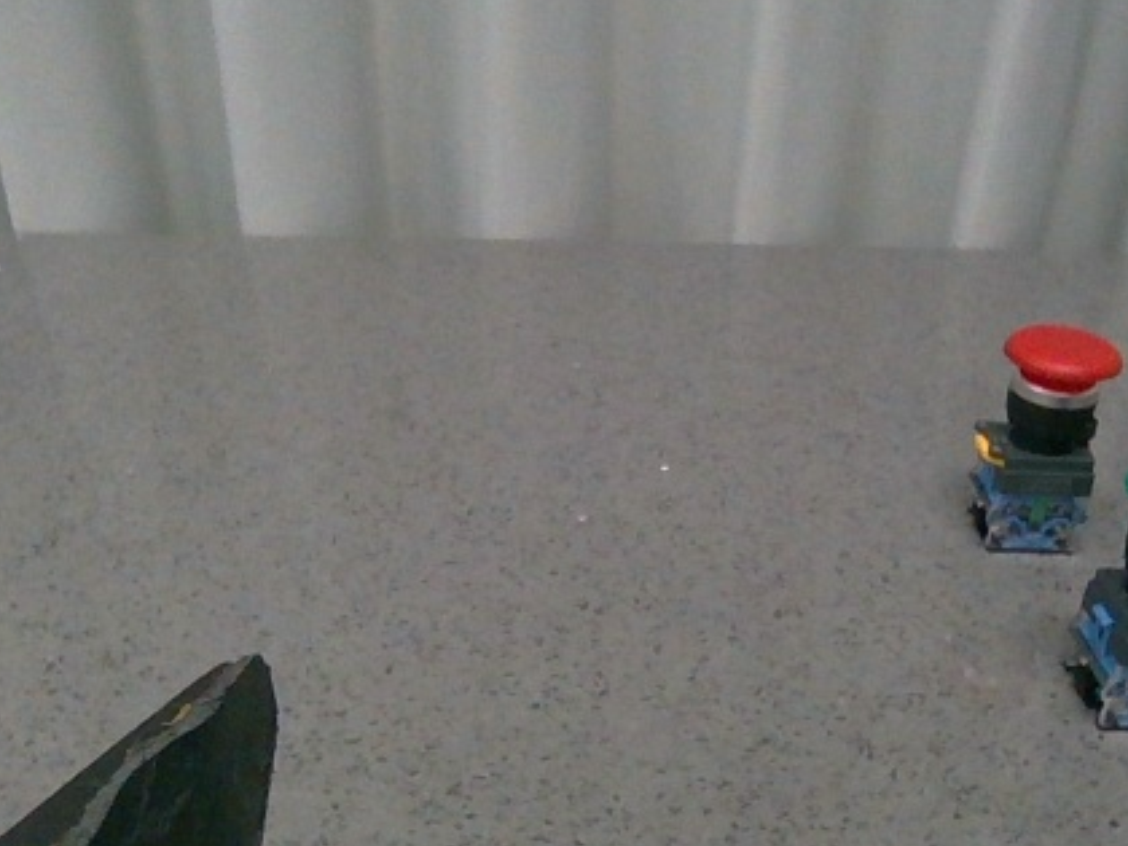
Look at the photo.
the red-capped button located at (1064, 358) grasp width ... 3.5 centimeters
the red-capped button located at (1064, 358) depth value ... 35.6 centimeters
